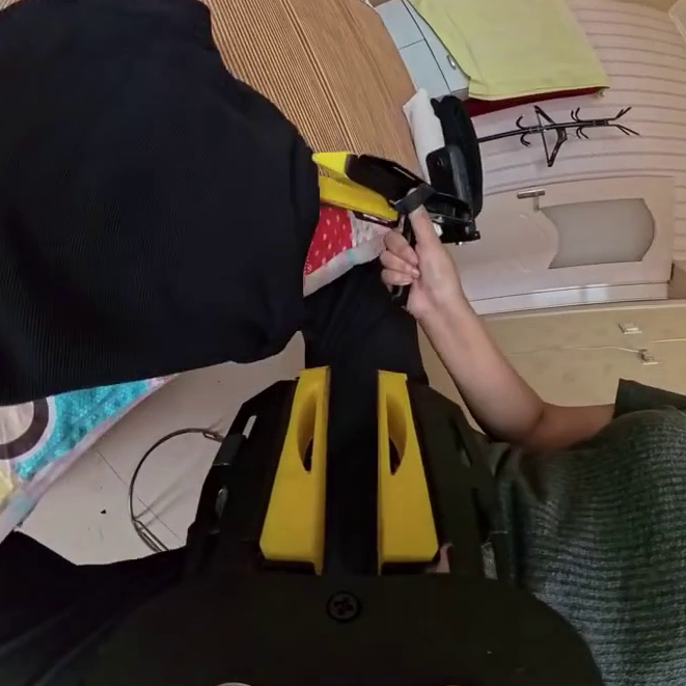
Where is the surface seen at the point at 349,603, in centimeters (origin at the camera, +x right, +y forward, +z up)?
(0.1, 4.1, -4.9)

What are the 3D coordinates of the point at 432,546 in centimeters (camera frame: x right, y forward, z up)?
(2.1, 5.6, -4.7)

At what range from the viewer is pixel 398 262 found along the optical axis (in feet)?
0.937

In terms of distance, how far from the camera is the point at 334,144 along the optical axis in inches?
14.26

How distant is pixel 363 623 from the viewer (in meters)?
0.037

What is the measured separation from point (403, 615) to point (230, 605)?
3.3 cm

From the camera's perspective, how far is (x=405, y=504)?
0.067m

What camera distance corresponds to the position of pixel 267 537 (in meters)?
0.059

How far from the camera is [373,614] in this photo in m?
0.038

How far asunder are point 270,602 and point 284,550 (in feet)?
0.053

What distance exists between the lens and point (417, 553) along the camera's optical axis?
5.5 centimetres

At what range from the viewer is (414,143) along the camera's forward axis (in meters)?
0.701

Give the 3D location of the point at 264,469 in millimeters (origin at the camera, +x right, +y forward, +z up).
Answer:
(-23, 77, -36)

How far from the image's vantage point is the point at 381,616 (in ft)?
0.124
